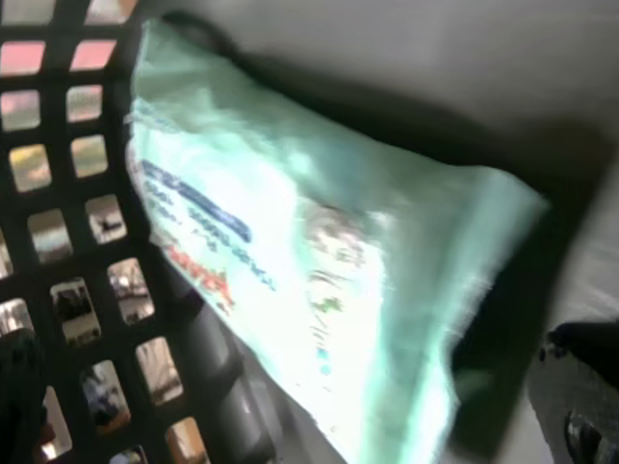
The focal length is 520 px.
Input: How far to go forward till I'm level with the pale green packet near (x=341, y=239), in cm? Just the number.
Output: 0.7
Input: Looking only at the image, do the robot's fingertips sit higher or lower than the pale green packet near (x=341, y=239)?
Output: lower
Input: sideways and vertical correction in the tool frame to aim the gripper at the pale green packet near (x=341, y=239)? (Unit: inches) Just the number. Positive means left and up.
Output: (-0.4, 0.9)
